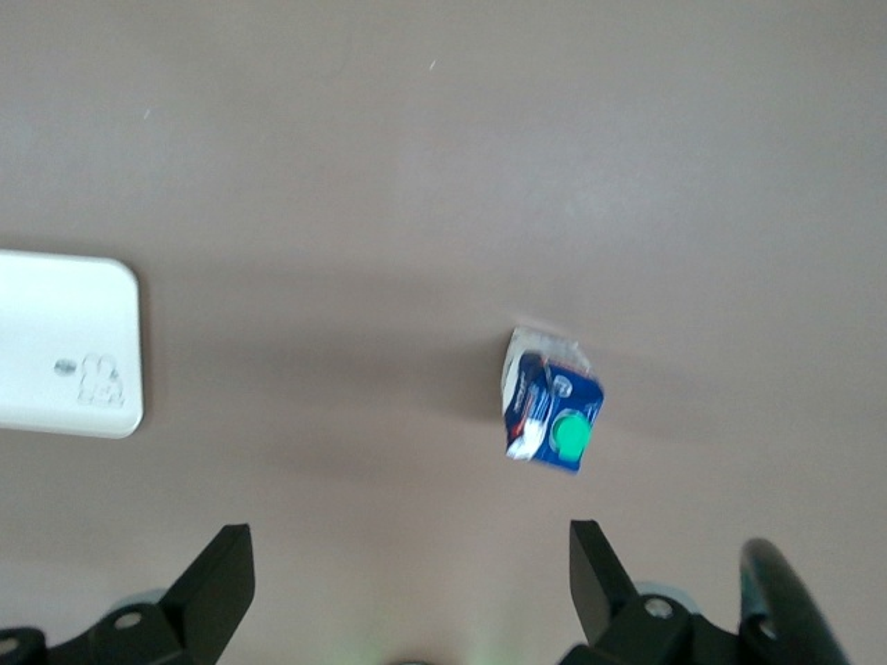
How wide must the gripper open to fit around the green cap? Use a full sentence.
=> For the green cap, the width is 0.029 m.
Camera distance of the green cap? Use a full sentence.
=> In this image, the depth of the green cap is roughly 0.436 m.
